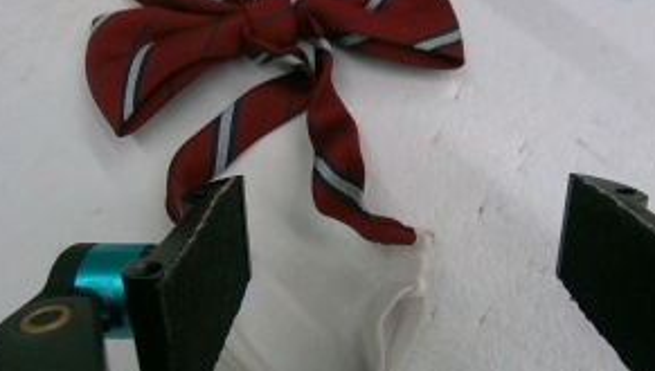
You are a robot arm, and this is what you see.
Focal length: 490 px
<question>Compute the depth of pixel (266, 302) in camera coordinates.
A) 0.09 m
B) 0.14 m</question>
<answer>B</answer>
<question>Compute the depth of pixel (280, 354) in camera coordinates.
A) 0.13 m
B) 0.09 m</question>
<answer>A</answer>
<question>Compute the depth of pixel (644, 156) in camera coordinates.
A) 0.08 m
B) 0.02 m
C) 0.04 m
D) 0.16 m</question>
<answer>D</answer>
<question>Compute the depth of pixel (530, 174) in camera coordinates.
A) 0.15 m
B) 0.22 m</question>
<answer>A</answer>
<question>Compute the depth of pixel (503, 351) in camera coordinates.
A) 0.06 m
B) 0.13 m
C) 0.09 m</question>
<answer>B</answer>
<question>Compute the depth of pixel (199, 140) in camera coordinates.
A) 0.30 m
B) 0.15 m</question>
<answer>B</answer>
